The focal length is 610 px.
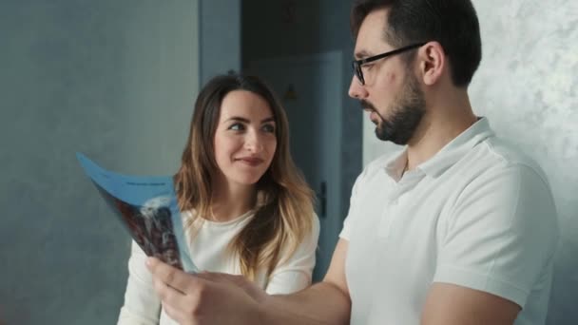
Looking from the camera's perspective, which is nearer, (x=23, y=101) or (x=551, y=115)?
(x=551, y=115)

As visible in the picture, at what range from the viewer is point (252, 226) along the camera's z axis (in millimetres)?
1819

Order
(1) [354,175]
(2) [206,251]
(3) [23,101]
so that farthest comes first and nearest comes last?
1. (1) [354,175]
2. (3) [23,101]
3. (2) [206,251]

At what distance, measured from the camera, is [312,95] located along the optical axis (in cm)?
477

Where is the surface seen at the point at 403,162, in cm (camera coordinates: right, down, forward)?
(26, 0, 138)

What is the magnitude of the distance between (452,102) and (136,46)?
94.1 inches

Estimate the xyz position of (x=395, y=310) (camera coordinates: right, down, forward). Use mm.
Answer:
(213, 294, 1207)

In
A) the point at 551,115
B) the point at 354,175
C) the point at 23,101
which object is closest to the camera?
the point at 551,115

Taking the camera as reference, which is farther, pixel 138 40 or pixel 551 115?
pixel 138 40

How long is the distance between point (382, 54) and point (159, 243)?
61cm

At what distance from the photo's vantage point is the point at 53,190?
9.87 ft

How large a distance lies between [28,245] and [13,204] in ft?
0.71

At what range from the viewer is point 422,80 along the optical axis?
4.02 ft

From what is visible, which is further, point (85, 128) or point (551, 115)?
point (85, 128)

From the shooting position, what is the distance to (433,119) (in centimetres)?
124

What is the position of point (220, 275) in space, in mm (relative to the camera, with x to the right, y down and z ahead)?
(-127, 207, 1115)

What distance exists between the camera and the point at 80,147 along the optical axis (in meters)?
3.08

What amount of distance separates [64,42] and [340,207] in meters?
2.33

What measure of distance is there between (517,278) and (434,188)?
249 millimetres

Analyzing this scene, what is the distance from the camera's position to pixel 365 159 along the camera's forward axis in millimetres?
1839

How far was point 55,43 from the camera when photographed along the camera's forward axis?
9.85ft

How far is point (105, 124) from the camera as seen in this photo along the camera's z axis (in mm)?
3150

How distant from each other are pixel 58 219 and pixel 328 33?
2490 mm
